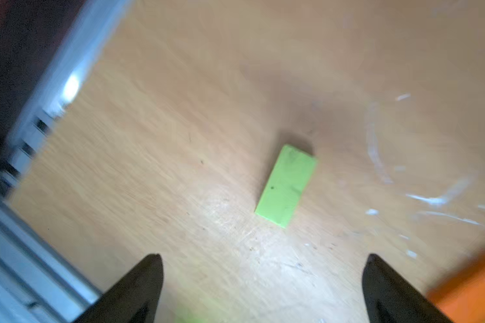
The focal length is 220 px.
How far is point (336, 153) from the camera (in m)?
0.184
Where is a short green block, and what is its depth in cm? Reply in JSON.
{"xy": [286, 187], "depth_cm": 17.6}
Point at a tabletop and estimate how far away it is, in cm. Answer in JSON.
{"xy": [208, 63], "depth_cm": 19.2}
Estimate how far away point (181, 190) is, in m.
0.200
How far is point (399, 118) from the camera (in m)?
0.177
